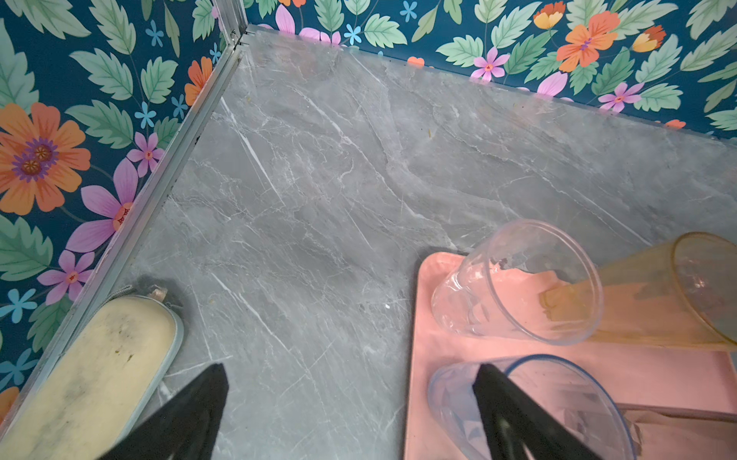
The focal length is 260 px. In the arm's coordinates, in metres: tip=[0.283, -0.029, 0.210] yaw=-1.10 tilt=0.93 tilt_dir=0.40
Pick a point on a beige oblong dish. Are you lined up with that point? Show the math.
Beige oblong dish: at (83, 411)
Spot straight below the gripper: (337, 370)
Gap right in the image ≈ -0.202 m
Gap up in the image ≈ -0.027 m
Image right, in the arm's axes = (cos(yaw), sin(yaw)) = (cos(-1.10), sin(-1.10)) = (0.454, -0.891)
Image up, in the arm's axes = (-sin(yaw), cos(yaw)) = (0.891, 0.454)
Move = gap right × image right + gap up × image up = -0.202 × (0.454, -0.891) + (-0.027) × (0.891, 0.454) = (-0.116, 0.168) m
Goal = tip + move = (0.283, -0.029) + (-0.116, 0.168) = (0.167, 0.139) m
Length of the move = √((-0.116)² + 0.168²) = 0.204 m
Lined up (within 0.02 m)? 0.204 ≥ 0.02, so no
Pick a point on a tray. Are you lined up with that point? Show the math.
Tray: at (646, 376)
Spot straight below the gripper: (337, 370)
Gap right in the image ≈ 0.356 m
Gap up in the image ≈ -0.006 m
Image right, in the arm's axes = (cos(yaw), sin(yaw)) = (cos(-1.10), sin(-1.10)) = (0.454, -0.891)
Image up, in the arm's axes = (-sin(yaw), cos(yaw)) = (0.891, 0.454)
Move = gap right × image right + gap up × image up = 0.356 × (0.454, -0.891) + (-0.006) × (0.891, 0.454) = (0.156, -0.320) m
Goal = tip + move = (0.283, -0.029) + (0.156, -0.320) = (0.439, -0.349) m
Length of the move = √(0.156² + (-0.320)²) = 0.356 m
Lined up (within 0.02 m)? 0.356 ≥ 0.02, so no
